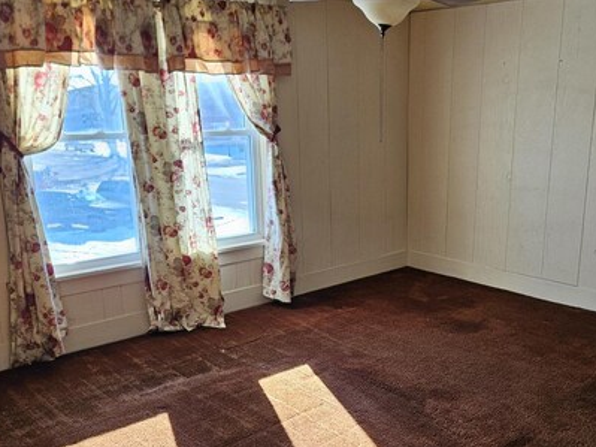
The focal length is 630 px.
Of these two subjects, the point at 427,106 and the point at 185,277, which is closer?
the point at 185,277

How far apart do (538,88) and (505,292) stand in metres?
1.65

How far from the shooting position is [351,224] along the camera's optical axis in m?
5.48

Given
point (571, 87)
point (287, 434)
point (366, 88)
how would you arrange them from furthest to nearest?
point (366, 88)
point (571, 87)
point (287, 434)

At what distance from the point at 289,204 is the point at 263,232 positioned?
294 mm

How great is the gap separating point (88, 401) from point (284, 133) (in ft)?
7.92

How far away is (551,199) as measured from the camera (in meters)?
4.73

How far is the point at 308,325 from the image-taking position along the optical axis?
4.49m

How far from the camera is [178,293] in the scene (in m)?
4.40

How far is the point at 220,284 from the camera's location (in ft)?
15.0

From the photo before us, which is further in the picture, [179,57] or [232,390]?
[179,57]

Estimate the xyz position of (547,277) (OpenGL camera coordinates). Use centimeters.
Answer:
(199, -43, -483)

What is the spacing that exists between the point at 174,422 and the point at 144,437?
0.17 meters

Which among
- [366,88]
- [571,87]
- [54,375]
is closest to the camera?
[54,375]

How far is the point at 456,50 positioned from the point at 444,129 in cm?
66

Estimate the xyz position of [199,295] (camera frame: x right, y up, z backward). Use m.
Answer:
(-0.68, -0.51, -4.47)

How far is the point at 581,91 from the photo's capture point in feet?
14.6

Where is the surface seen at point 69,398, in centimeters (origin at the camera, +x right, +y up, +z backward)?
(-123, -95, -350)

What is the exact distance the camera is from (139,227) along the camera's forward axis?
427cm

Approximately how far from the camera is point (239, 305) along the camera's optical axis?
485cm

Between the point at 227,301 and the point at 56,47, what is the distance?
80.4 inches

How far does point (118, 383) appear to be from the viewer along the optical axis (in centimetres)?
367

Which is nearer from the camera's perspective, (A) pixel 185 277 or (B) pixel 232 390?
(B) pixel 232 390
